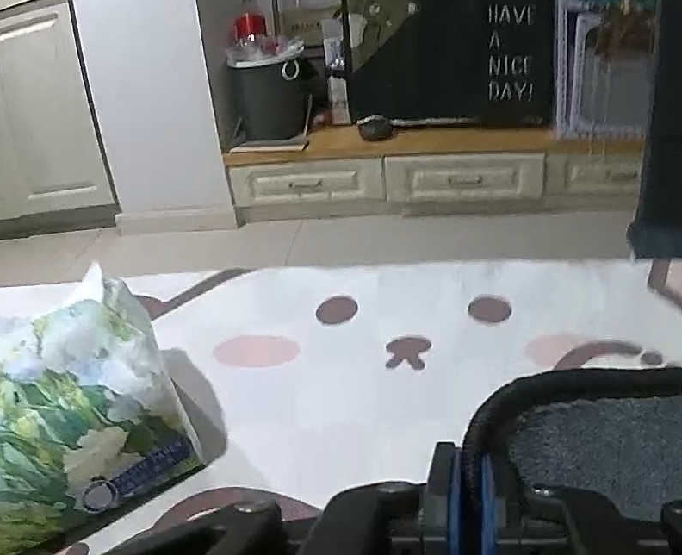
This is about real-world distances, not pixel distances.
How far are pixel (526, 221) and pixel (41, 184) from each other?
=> My estimate is 172.6 cm.
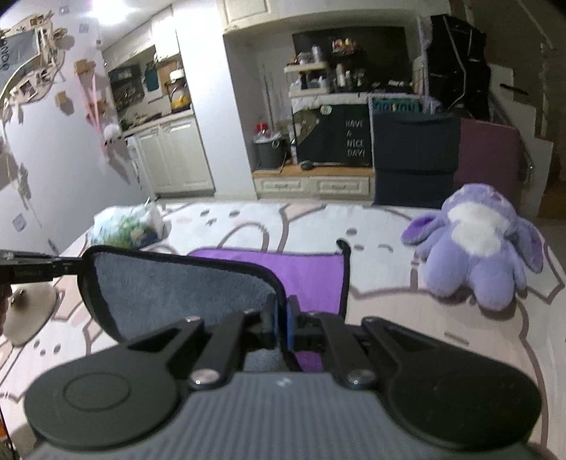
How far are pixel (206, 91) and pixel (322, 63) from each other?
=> My estimate is 97.3 cm.
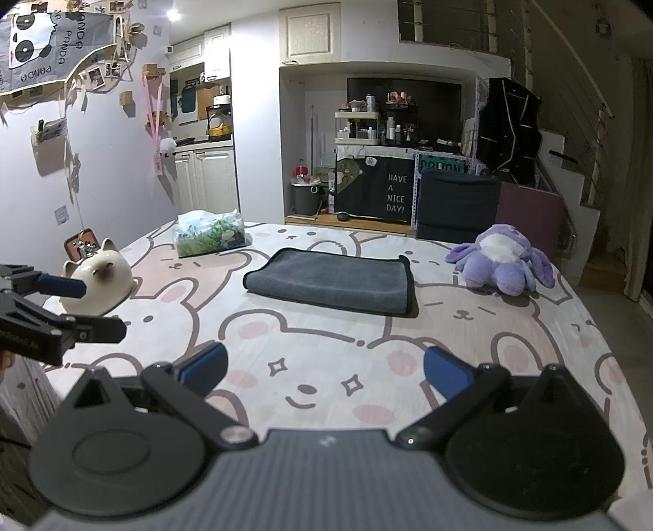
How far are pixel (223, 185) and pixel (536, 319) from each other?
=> My estimate is 260.3 cm.
